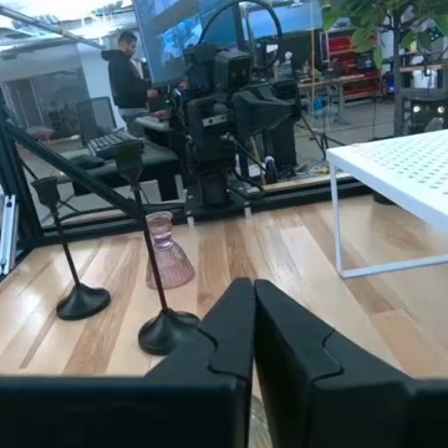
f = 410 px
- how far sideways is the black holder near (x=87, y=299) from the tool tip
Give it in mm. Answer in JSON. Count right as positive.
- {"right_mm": -173}
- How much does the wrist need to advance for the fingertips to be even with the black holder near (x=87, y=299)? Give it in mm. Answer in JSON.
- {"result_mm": 351}
